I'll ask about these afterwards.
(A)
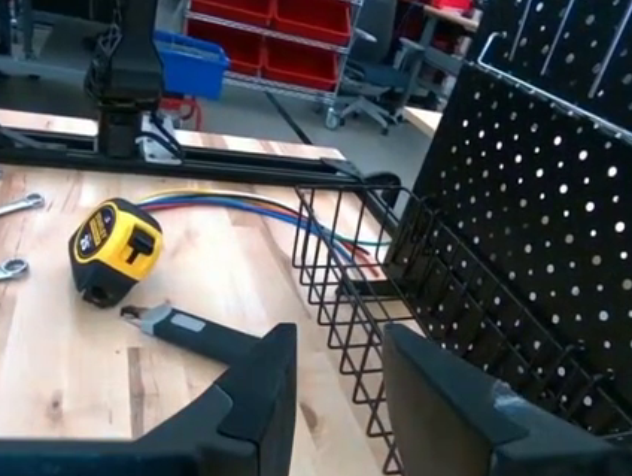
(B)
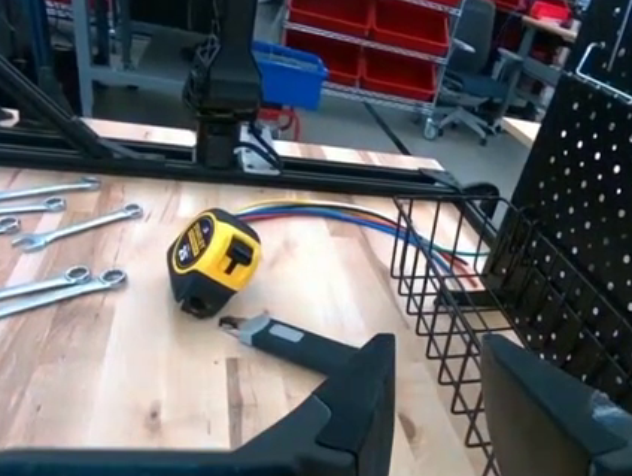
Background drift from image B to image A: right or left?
Left.
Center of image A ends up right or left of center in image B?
Right.
